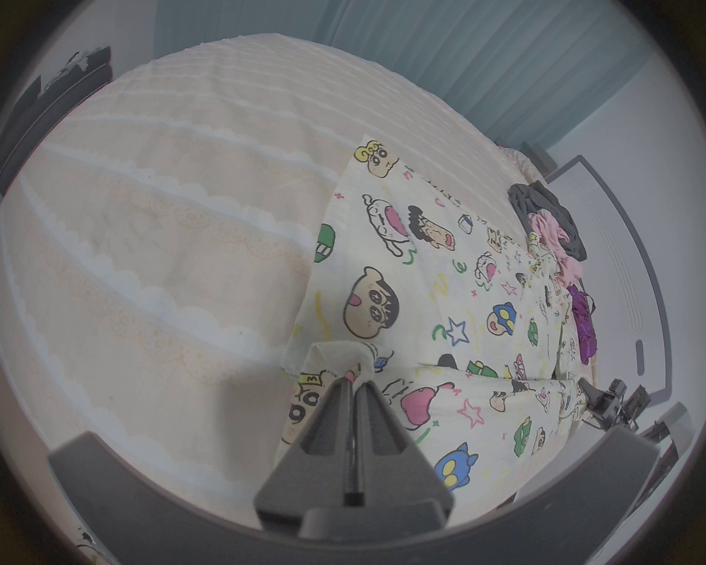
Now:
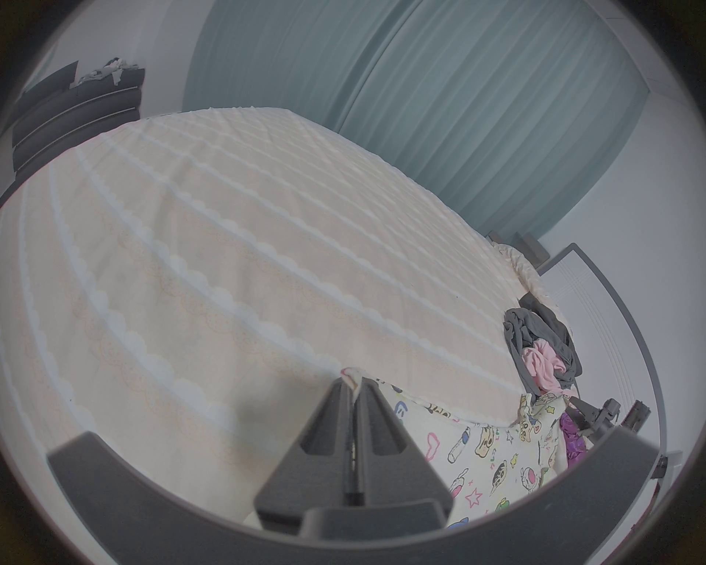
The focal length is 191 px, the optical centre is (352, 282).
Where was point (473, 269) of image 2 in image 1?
[477, 150]
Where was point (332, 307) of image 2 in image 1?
[364, 128]
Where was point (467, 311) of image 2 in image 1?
[472, 167]
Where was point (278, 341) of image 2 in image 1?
[332, 134]
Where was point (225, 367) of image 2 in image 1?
[298, 140]
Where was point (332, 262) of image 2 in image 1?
[357, 110]
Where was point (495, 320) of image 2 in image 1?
[500, 187]
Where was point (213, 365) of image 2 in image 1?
[289, 138]
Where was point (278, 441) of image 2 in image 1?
[344, 177]
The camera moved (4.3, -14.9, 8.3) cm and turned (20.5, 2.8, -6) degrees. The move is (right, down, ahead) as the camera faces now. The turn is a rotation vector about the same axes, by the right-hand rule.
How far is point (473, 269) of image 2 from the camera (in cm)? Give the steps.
Same point in image 1: (477, 150)
Lens distortion: too large to triangulate
Depth ≈ 52.3 cm
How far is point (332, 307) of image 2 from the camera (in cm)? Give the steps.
Same point in image 1: (364, 128)
Lens distortion: too large to triangulate
Depth ≈ 20.3 cm
